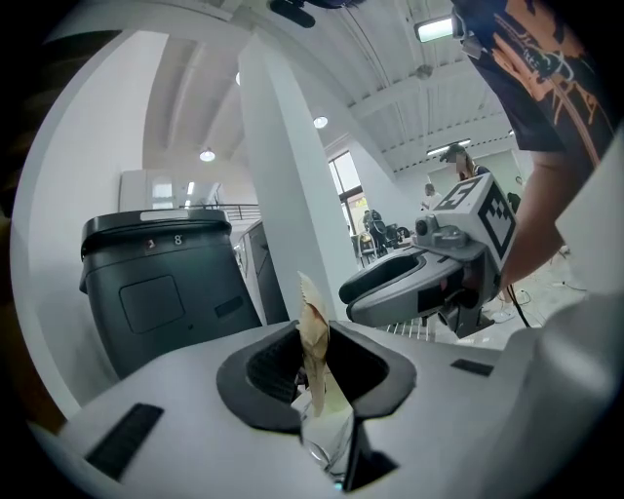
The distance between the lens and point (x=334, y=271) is 0.43 metres.
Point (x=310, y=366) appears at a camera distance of 0.09 metres.
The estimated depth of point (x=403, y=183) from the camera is 4.41 metres.
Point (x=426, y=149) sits 3.08 metres from the camera.
